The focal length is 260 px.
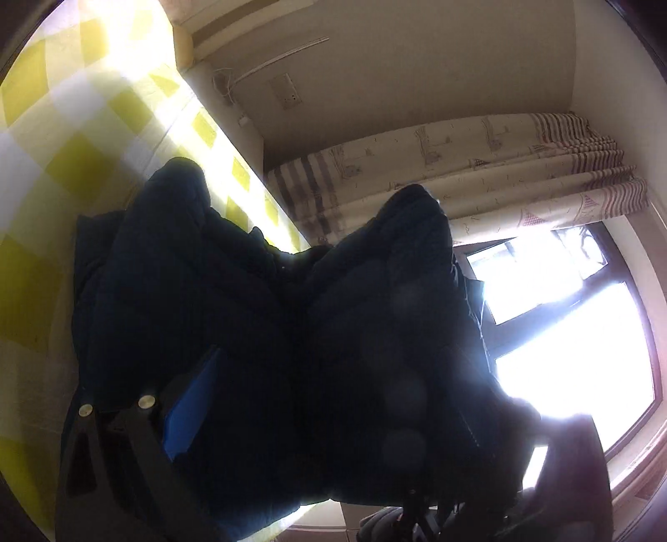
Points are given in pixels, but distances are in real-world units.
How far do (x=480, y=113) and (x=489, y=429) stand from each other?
1.579m

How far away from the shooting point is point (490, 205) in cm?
72.2

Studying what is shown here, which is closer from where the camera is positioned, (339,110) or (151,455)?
(151,455)

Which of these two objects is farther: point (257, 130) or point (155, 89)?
point (257, 130)

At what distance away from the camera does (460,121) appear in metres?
0.932

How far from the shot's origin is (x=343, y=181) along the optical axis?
3.309 ft

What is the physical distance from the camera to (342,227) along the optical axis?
90.8cm

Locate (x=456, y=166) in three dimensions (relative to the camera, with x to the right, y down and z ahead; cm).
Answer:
(52.4, -45.3, 93.1)

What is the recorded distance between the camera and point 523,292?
38.67 inches

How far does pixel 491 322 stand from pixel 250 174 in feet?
3.545

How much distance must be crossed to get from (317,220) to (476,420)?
911mm

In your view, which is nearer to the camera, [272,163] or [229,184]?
[229,184]

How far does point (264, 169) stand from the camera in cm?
121.3

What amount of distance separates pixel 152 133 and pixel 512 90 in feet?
5.441

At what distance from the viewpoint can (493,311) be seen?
1.001 meters

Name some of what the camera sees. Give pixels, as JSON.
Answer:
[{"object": "dark navy padded jacket", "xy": [232, 299]}]

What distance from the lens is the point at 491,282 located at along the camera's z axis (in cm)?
107.8

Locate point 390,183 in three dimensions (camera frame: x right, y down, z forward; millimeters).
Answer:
(235, -368, 984)
